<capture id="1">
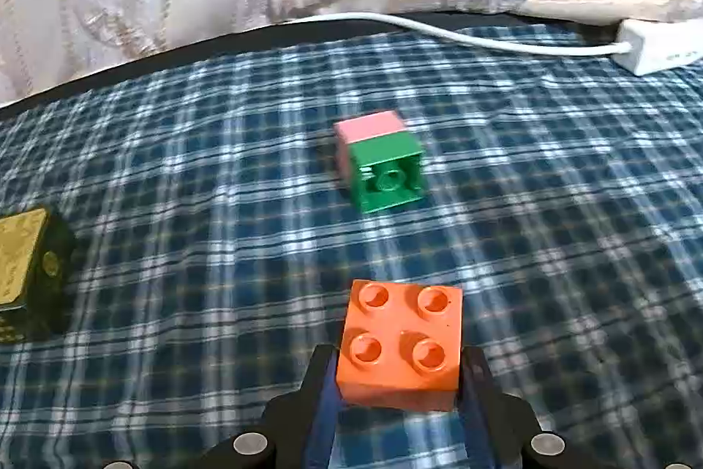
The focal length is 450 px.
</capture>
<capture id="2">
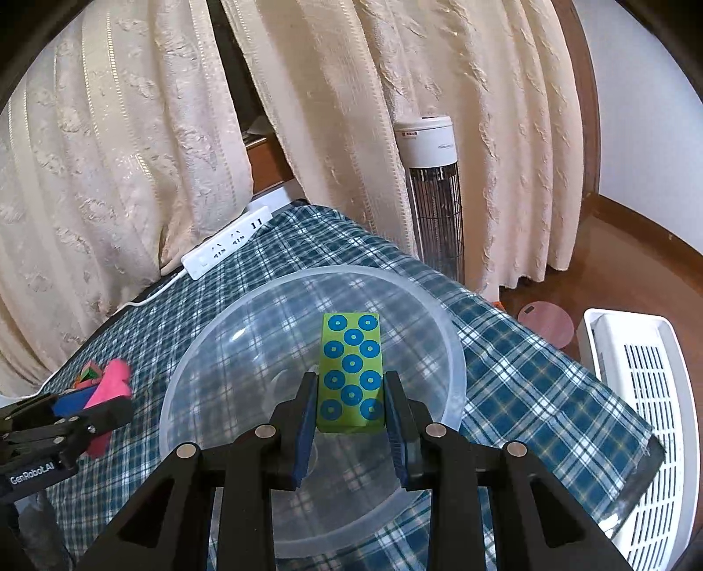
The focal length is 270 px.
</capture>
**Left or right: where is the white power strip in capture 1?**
right

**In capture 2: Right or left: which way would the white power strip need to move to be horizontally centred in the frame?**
right

